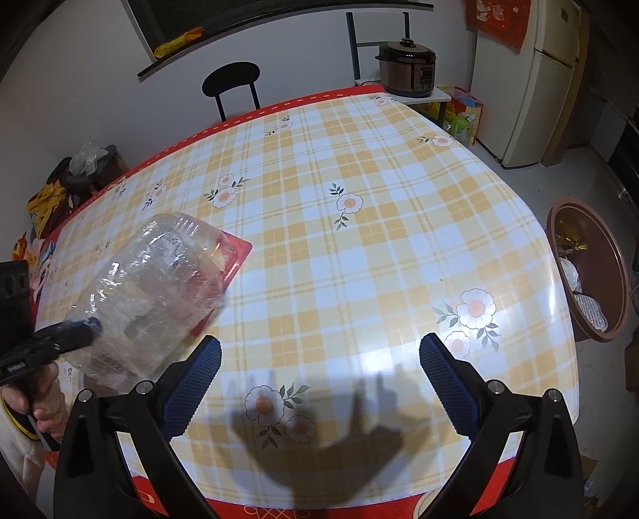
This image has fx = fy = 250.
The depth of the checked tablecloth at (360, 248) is 25 cm.
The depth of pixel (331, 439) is 17 cm.
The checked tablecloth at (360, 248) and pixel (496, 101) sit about 155 cm from each other.
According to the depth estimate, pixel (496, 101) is 91 cm from the camera.
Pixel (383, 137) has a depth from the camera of 32 cm.
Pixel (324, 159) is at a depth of 32 cm.
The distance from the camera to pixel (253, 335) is 22 cm.
